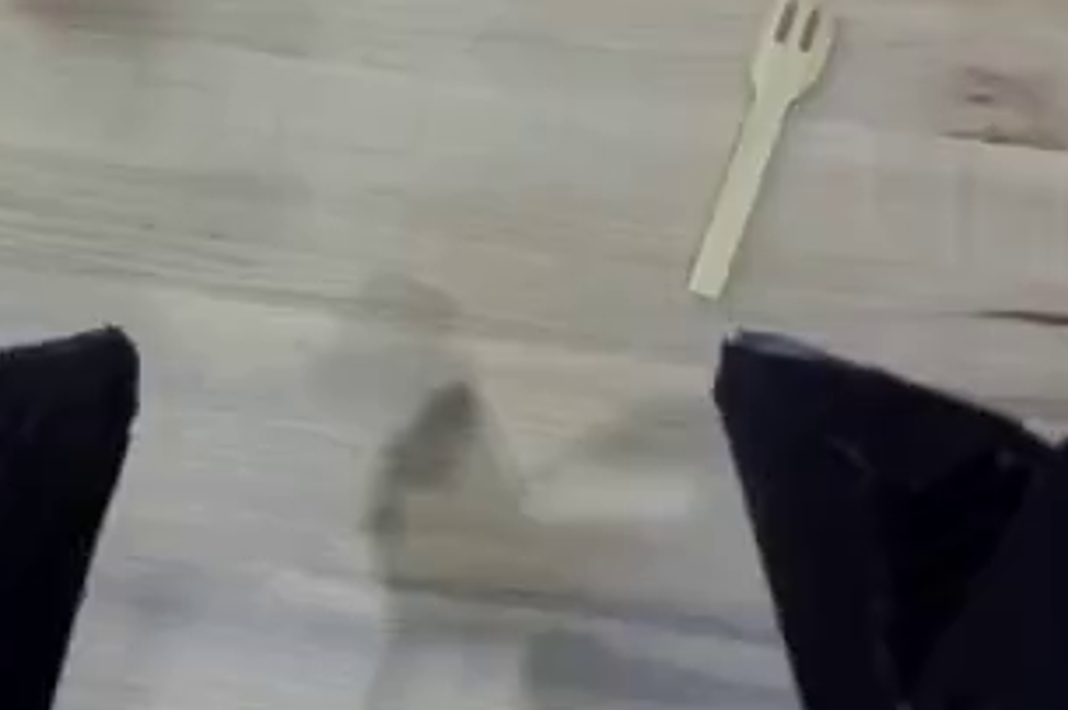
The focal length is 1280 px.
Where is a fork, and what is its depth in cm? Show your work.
Pixel: (800, 33)
Edges: (698, 291), (813, 2)
Size in pixels = √((813 - 698)² + (291 - 2)²) = 311 px
Real size ≈ 11.1 cm
Distance from the camera = focal length × real size / size in pixels = 1280 × 11.1 / 311 = 45.7 cm
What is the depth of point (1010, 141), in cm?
44.1
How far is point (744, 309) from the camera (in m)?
0.439
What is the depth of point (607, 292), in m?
0.444
